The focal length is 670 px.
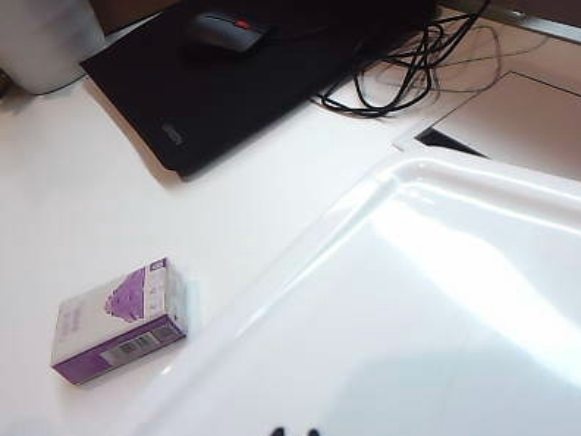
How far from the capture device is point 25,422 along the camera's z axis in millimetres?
419

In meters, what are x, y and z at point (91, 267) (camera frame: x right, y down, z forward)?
(-0.146, 0.037, 0.516)

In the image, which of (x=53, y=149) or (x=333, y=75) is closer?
(x=333, y=75)

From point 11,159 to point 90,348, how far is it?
40.3 centimetres

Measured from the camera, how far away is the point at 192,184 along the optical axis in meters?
0.547

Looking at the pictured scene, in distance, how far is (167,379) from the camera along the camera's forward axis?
0.380 meters

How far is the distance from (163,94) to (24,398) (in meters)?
0.313

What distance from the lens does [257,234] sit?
18.17 inches

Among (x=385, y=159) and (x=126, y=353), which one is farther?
(x=385, y=159)

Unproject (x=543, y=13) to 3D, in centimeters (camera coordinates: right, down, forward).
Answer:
(18.1, -14.7, 46.1)

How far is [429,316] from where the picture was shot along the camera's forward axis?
0.336m

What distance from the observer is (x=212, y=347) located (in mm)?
385

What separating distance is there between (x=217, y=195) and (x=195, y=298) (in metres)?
0.105

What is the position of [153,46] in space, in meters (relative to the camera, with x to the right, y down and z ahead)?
(-0.150, -0.190, 0.753)

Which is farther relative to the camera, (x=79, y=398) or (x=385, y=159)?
(x=385, y=159)

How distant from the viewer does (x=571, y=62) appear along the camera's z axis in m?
0.457

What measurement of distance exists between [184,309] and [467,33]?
1.059 feet

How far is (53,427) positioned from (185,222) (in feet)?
0.547

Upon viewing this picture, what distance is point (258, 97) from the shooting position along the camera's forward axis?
566 mm

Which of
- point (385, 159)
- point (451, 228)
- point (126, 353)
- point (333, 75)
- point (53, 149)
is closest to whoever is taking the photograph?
point (451, 228)

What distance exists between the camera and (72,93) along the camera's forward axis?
817 millimetres

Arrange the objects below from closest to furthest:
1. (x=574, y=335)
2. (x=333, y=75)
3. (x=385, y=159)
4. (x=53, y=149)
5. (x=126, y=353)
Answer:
(x=574, y=335), (x=126, y=353), (x=385, y=159), (x=333, y=75), (x=53, y=149)

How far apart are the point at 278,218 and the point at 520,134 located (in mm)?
173
